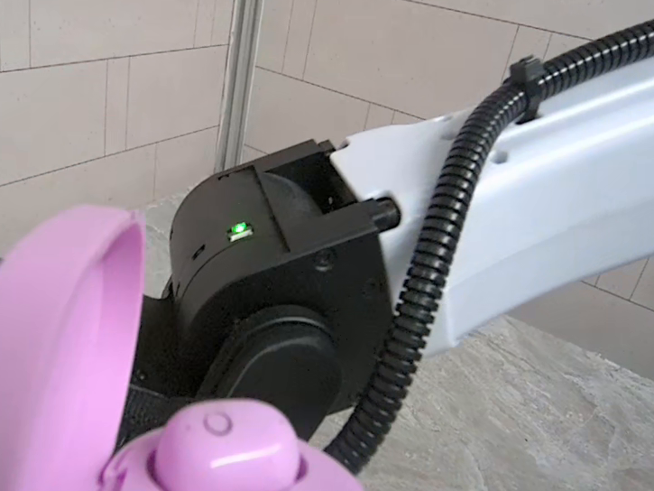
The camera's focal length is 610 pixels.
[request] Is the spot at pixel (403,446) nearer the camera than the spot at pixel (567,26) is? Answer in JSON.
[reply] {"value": true}
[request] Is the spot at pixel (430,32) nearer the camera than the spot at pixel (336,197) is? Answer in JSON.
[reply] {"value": false}
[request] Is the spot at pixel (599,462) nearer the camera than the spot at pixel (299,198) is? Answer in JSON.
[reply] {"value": false}
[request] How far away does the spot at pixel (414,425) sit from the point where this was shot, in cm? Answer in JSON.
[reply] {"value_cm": 56.9}
